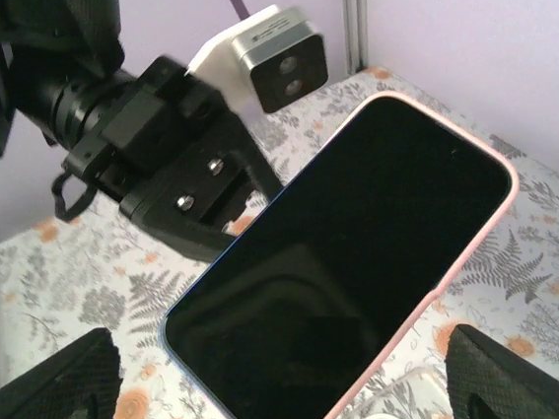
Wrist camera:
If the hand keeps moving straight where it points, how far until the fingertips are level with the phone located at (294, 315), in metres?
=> 0.056
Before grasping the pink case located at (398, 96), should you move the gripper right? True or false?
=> True
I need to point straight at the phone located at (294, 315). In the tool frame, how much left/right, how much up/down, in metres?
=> right 0.003, down 0.036
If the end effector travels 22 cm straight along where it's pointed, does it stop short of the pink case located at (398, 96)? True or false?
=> False
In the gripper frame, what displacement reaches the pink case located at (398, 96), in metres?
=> right 0.049, up 0.034, forward 0.121
